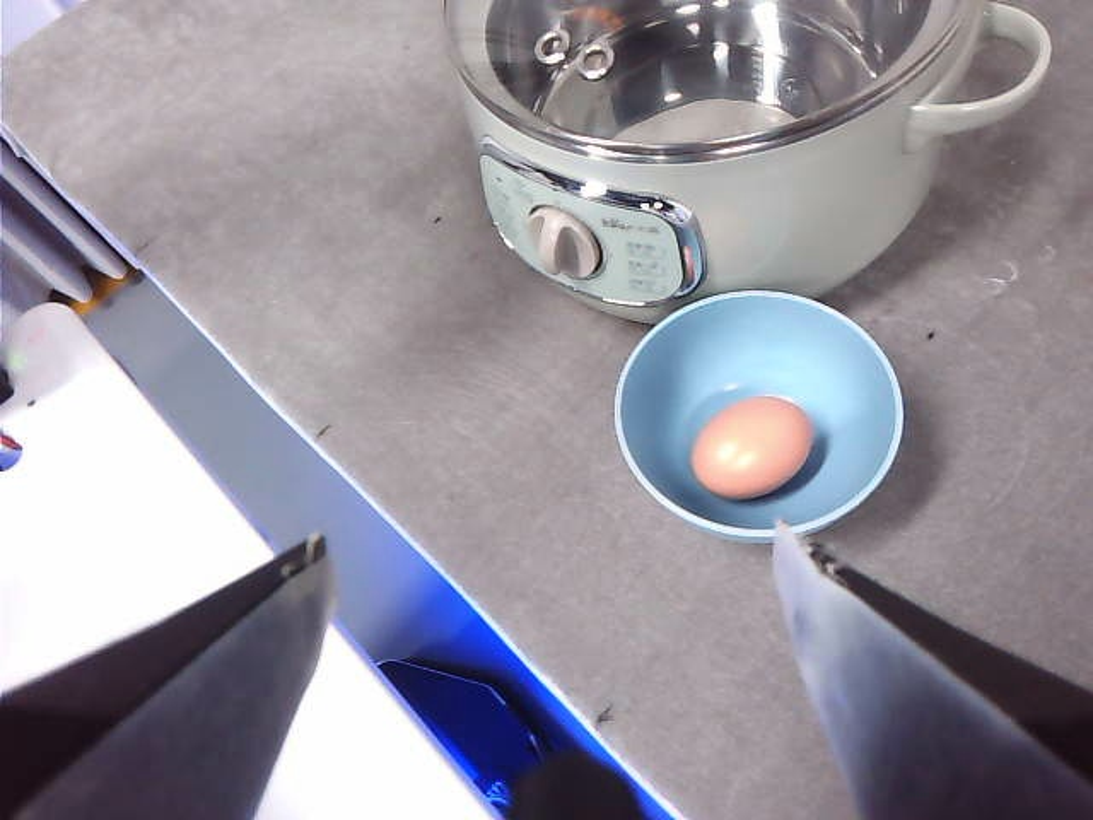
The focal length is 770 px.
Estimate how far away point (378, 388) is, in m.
0.437
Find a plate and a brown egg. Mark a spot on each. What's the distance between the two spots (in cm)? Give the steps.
Plate: at (683, 368), depth: about 37.3 cm
Brown egg: at (753, 448), depth: about 33.8 cm
Offset in the image plane: about 4.5 cm
Depth offset = 37.3 - 33.8 = 3.5 cm
Total distance = sqrt(offset in the image plane^2 + depth offset^2) = sqrt(4.5^2 + 3.5^2) = 5.7 cm
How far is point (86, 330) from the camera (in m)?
0.509
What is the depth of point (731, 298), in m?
0.354
